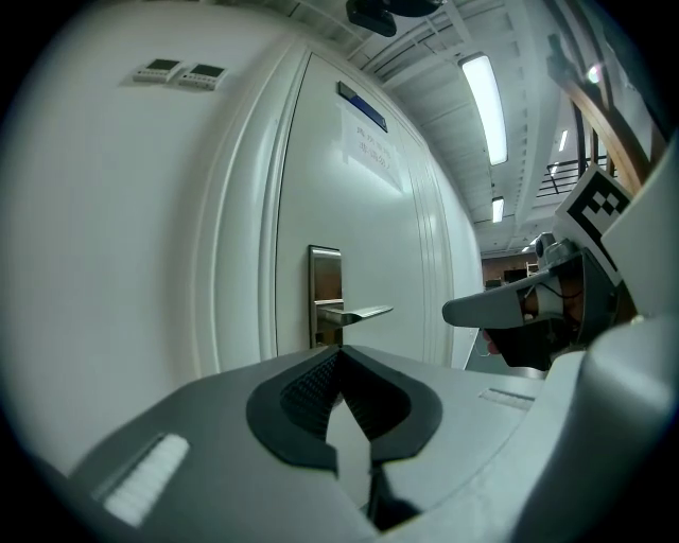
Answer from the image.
Relative to the camera, the surface at column 467, row 300 sits at a depth of 115 mm.
The picture puts the surface at column 303, row 195 at a depth of 282 mm.
From the lens, the surface at column 381, row 181 is about 459 mm away.
